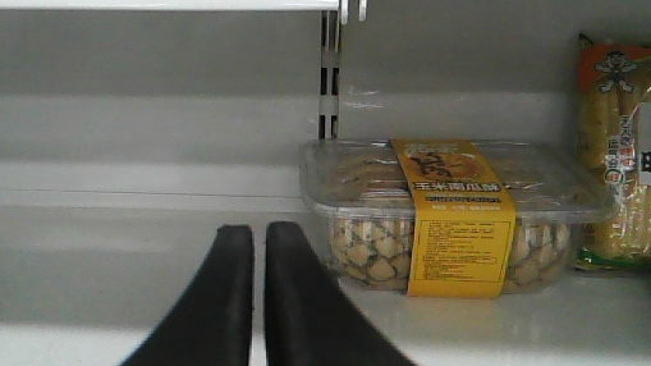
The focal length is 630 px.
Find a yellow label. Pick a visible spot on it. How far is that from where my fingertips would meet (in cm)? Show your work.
Where the fingertips would meet: pixel (258, 268), depth ~ 12.0 cm
Yellow label: pixel (464, 206), depth ~ 47.5 cm
Ahead = object depth - fingertip depth = 47.5 - 12.0 = 35.5 cm
Right of the fingertips ~ 15.4 cm
Down from the fingertips ~ 4.2 cm
Distance = sqrt(ahead**2 + right**2 + down**2) = sqrt(35.5**2 + 15.4**2 + 4.2**2) = 38.9 cm
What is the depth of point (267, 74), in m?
0.628
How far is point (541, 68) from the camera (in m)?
0.601
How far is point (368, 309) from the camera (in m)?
0.501
